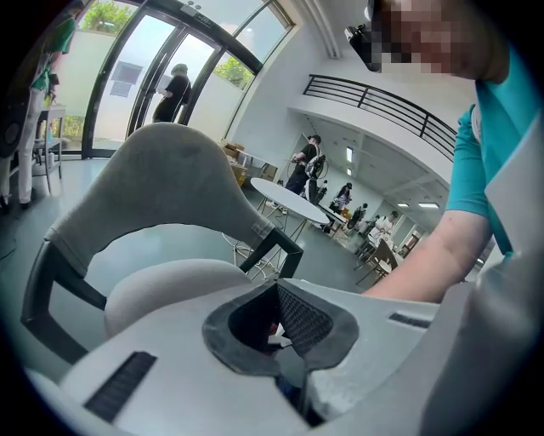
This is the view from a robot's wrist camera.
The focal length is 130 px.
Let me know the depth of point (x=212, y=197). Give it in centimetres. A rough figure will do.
35 cm
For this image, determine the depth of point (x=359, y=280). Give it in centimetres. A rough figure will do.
173 cm
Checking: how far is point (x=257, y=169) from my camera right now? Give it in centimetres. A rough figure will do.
313 cm
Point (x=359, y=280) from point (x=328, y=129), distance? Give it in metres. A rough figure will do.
4.04 m
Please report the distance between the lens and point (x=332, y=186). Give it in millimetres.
5138 mm
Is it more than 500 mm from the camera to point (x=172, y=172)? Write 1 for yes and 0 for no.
0
